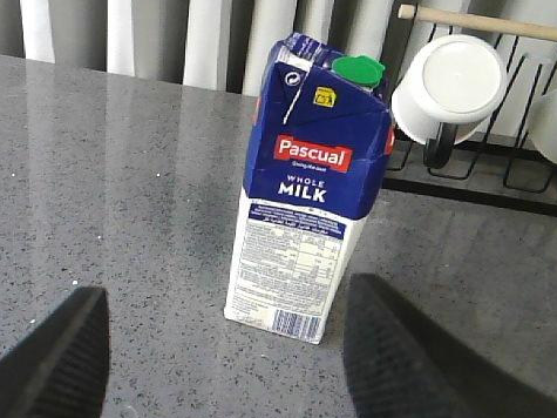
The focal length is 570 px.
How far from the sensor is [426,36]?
26.51 inches

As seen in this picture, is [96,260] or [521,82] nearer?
[96,260]

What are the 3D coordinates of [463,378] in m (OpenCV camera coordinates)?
(0.025, 0.023, 0.081)

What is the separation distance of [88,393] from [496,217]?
1.911 feet

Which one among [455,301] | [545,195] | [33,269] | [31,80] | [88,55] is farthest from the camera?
[88,55]

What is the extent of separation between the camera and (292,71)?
32.3cm

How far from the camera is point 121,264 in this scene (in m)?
0.460

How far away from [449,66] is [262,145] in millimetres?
273

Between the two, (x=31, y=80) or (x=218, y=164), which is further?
(x=31, y=80)

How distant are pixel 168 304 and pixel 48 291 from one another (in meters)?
0.088

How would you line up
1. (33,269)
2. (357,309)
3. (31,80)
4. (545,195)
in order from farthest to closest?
(31,80) > (545,195) > (33,269) > (357,309)

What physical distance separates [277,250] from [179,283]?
0.107m

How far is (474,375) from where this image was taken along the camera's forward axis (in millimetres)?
82

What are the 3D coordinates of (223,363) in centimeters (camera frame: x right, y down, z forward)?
(-3.8, 10.4, 39.6)

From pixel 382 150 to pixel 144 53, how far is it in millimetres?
528

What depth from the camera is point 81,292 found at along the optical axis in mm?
106

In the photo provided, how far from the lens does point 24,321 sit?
1.302 ft

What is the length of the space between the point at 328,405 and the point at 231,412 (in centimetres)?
6.4

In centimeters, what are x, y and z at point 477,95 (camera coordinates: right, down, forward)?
(18.3, -10.4, 53.7)

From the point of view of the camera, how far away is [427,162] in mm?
582

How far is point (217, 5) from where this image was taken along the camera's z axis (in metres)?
0.726

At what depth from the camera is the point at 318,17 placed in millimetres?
728

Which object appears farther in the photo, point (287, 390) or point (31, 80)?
point (31, 80)
